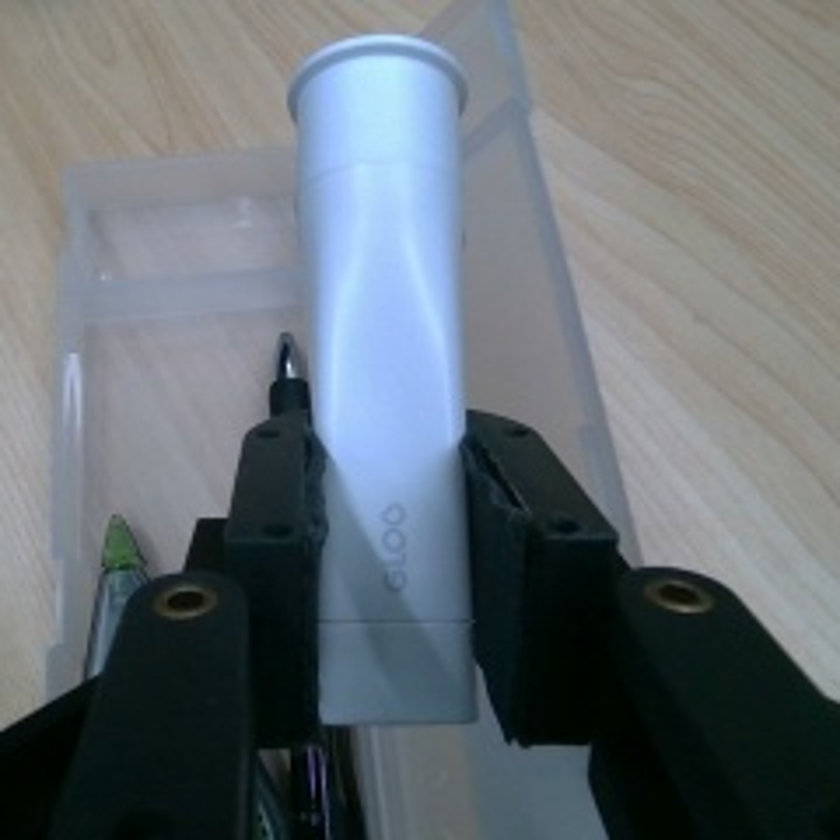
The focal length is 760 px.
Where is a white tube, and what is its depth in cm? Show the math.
Location: (379, 85)
Opposite edges: (317, 381), (461, 378)
Apparent size = sqrt((461 - 317)^2 + (381 - 378)^2) = 144 px
Physical size: about 1.8 cm
Distance = focal length * physical size / apparent size = 760 * 1.8 / 144 = 9.5 cm
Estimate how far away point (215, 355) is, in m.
0.22
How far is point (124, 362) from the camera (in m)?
0.22
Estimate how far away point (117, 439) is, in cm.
21.2
